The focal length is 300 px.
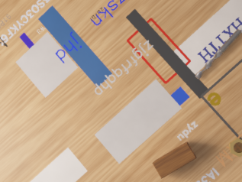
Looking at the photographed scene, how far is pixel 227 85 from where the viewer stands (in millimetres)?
359

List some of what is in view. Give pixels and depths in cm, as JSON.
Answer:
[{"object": "block", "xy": [174, 160], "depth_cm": 33.9}]

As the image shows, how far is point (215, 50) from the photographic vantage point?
36.6 cm

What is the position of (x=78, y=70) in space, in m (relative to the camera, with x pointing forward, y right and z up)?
(0.401, -0.054, 0.025)

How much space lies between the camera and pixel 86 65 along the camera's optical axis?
400mm

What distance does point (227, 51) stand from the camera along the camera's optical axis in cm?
36.3

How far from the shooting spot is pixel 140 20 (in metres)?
0.391

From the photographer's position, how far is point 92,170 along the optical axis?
15.12 inches

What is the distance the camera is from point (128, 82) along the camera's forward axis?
386 mm

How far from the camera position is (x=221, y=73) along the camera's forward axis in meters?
0.362
